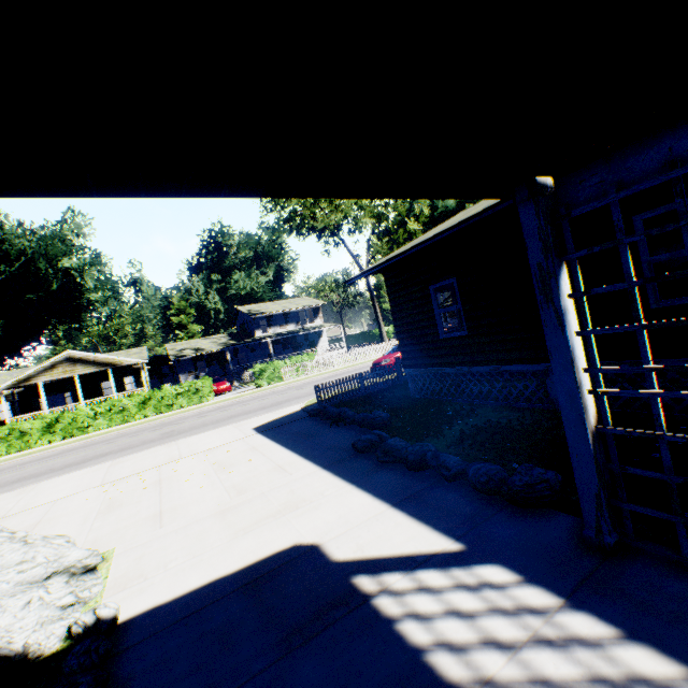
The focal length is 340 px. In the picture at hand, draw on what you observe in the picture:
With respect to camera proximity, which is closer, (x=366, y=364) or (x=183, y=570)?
(x=183, y=570)

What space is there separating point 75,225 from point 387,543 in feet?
235

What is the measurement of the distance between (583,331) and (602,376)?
181 inches

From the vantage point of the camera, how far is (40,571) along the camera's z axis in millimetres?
4105

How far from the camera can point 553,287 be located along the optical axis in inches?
130

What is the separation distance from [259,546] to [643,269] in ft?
24.8

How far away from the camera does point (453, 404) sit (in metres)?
10.1

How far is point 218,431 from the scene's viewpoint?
1357 cm

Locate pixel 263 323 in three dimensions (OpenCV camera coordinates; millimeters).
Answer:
(-10899, -2853, 46812)

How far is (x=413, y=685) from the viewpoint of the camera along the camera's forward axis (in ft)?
8.34

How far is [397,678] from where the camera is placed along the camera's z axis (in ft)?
8.58

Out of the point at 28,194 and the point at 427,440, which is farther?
the point at 427,440

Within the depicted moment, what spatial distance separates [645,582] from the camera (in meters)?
2.96

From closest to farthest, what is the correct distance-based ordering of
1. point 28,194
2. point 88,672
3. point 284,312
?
point 28,194
point 88,672
point 284,312

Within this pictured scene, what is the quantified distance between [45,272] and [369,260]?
52.2 metres

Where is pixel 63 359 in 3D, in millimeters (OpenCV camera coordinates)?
(-24524, 1365, 30125)

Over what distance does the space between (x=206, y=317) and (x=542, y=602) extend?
64195mm

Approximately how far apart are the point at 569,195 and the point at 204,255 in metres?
73.1

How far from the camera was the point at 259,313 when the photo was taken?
4522cm

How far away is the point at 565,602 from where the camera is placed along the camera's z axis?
2938 mm

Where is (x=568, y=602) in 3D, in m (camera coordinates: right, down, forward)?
(1.91, 2.20, 2.93)

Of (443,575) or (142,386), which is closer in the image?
(443,575)

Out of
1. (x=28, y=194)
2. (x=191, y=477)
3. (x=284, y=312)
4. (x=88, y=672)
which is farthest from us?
(x=284, y=312)
